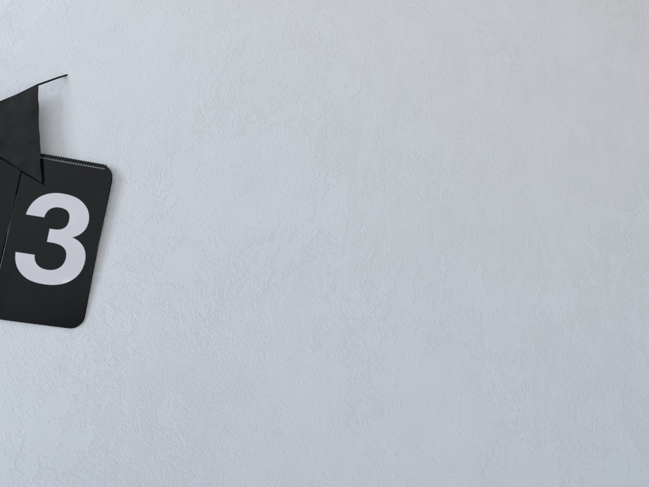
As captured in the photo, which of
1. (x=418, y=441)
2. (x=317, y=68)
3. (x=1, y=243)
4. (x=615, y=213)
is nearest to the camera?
(x=1, y=243)

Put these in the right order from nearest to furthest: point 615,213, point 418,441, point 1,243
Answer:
point 1,243 → point 418,441 → point 615,213

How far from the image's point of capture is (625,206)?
1.29 meters

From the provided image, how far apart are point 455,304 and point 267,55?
0.64 m

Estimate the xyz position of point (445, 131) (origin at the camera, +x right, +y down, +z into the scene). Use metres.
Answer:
(0.26, -0.25, 1.22)

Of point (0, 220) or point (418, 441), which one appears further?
point (418, 441)

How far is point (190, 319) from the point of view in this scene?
1041 mm

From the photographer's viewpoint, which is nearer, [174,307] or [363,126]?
[174,307]

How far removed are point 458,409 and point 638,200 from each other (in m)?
0.65

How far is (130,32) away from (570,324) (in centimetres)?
109

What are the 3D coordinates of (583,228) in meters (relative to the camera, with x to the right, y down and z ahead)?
(0.58, -0.04, 1.25)

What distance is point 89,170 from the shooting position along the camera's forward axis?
1034 millimetres

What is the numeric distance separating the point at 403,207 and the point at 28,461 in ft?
2.72

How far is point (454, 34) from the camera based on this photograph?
49.7 inches

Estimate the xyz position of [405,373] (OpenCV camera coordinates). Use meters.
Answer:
(0.16, 0.25, 1.11)

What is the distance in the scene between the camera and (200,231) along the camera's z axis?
42.2 inches

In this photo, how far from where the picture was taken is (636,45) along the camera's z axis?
1.37 m

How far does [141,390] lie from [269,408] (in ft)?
0.77

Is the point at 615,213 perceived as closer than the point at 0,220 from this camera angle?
No

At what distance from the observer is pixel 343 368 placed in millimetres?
1088

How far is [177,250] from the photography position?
3.47 feet

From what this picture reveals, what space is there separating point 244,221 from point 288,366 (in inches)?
11.4

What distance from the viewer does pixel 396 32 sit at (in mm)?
1231
